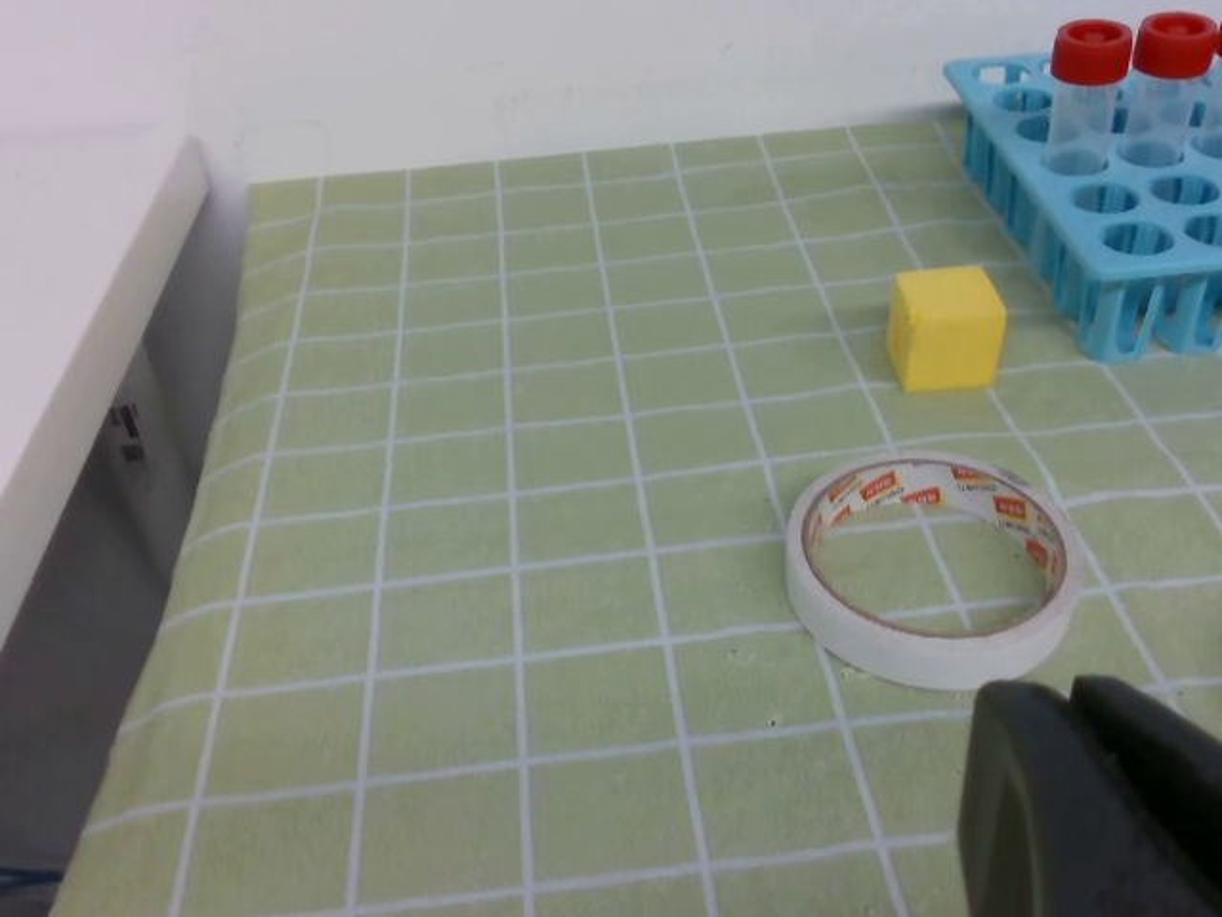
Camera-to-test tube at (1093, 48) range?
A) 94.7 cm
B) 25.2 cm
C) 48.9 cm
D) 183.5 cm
C
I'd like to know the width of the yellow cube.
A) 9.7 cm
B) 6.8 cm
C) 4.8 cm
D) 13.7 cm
C
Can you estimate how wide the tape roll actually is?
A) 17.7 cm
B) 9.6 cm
B
